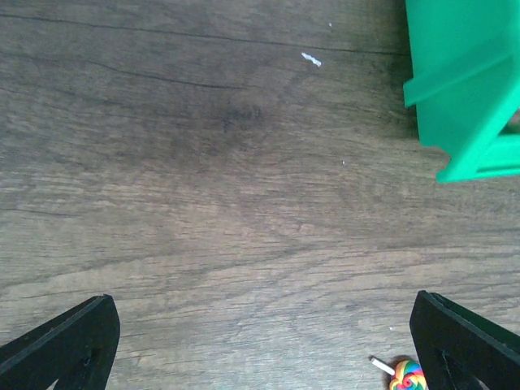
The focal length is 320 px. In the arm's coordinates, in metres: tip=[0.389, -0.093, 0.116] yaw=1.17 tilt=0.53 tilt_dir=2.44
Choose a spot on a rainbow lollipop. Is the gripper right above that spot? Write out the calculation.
Rainbow lollipop: at (408, 374)
Where the gripper would land: (236, 266)
Offset right in the picture ≈ 0.113 m
Offset up in the picture ≈ -0.075 m
Picture right, in the arm's axes = (cos(yaw), sin(yaw)) = (cos(1.17), sin(1.17)) = (0.390, 0.921)
Picture up, in the arm's axes = (-sin(yaw), cos(yaw)) = (-0.921, 0.390)
Move = offset right × picture right + offset up × picture up = 0.113 × (0.390, 0.921) + (-0.075) × (-0.921, 0.390) = (0.113, 0.075) m
New position = tip + move = (0.389, -0.093) + (0.113, 0.075) = (0.502, -0.018) m
Length of the move = √(0.113² + 0.075²) = 0.136 m
Lined up (within 0.02 m)? 0.136 ≥ 0.02, so no
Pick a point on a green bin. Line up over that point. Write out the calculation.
Green bin: at (462, 88)
Where the gripper would land: (236, 266)
Offset right in the picture ≈ 0.107 m
Offset up in the picture ≈ 0.092 m
Picture right, in the arm's axes = (cos(yaw), sin(yaw)) = (cos(1.17), sin(1.17)) = (0.390, 0.921)
Picture up, in the arm's axes = (-sin(yaw), cos(yaw)) = (-0.921, 0.390)
Move = offset right × picture right + offset up × picture up = 0.107 × (0.390, 0.921) + 0.092 × (-0.921, 0.390) = (-0.043, 0.134) m
New position = tip + move = (0.389, -0.093) + (-0.043, 0.134) = (0.346, 0.041) m
Length of the move = √((-0.043)² + 0.134²) = 0.141 m
Lined up already (within 0.02 m)? 0.141 ≥ 0.02, so no
